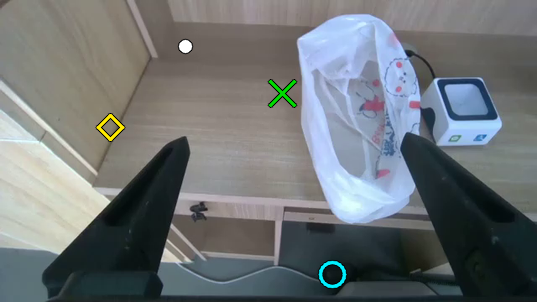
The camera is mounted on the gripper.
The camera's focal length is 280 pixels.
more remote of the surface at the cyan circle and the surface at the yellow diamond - the surface at the cyan circle
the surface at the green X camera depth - 57.4 cm
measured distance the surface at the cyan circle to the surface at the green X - 76.4 cm
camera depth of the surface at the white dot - 65.5 cm
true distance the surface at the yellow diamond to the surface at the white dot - 27.0 cm
